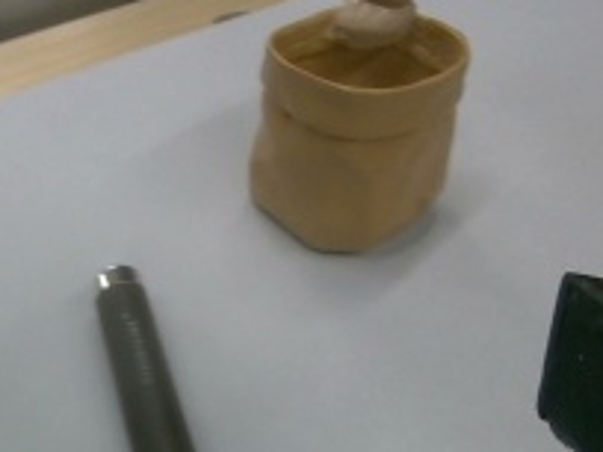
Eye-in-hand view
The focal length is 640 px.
> Which one is more in the foreground, point x=57, y=288 or point x=341, y=78?
point x=57, y=288
> Checking: how far is point x=240, y=293 from my camera right now in metres? Digits only.
0.250
> Can you tell how far point x=433, y=163 is from the camera in metres? Digits only.
0.268
> Give the depth of point x=533, y=438 relative to the camera. I need it in metres. Digits only.
0.222
> Range to point x=305, y=116 in metres? Digits only.
0.235
> Point x=81, y=202 is how far from the camera in metres? Digits only.
0.276
> What distance separates point x=341, y=78 from point x=240, y=293 in metres? Digits only.
0.101
